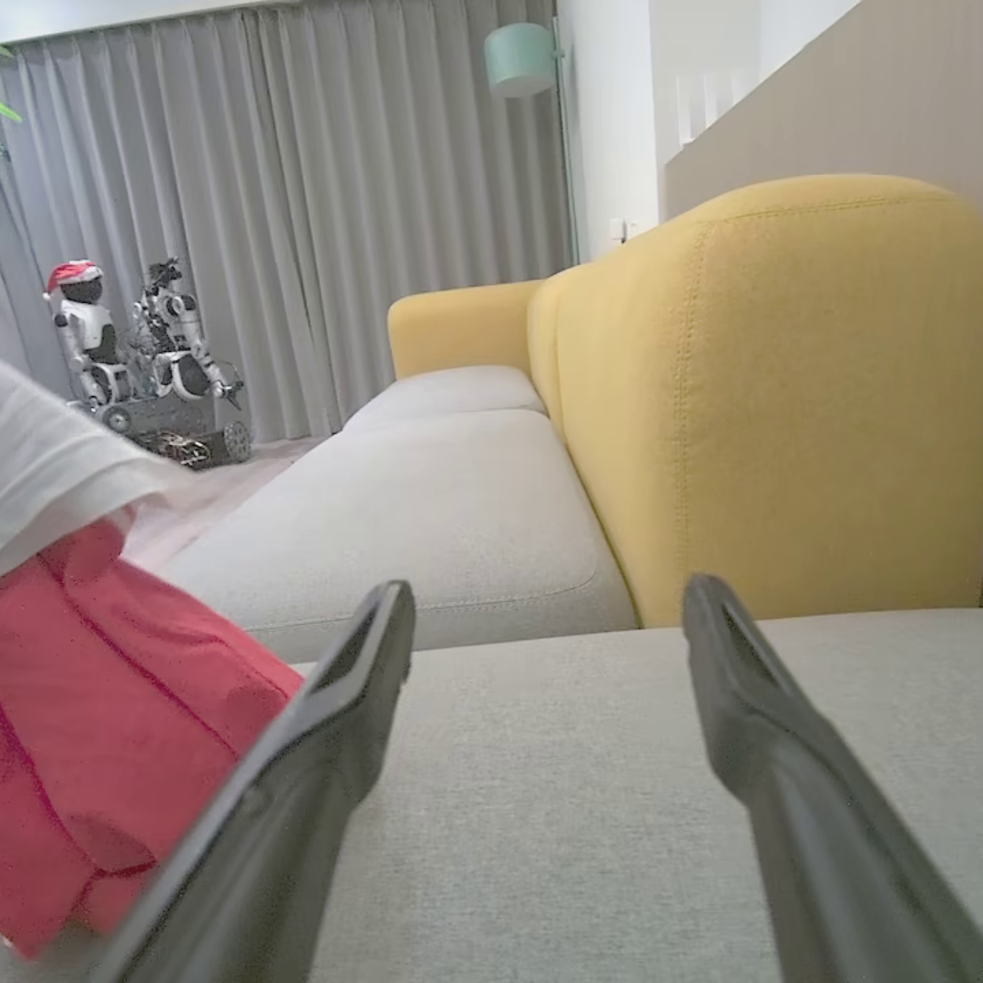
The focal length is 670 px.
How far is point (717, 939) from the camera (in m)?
0.237
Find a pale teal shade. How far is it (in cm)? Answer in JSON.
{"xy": [522, 56], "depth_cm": 277.4}
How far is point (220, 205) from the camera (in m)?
3.394
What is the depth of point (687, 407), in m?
0.555
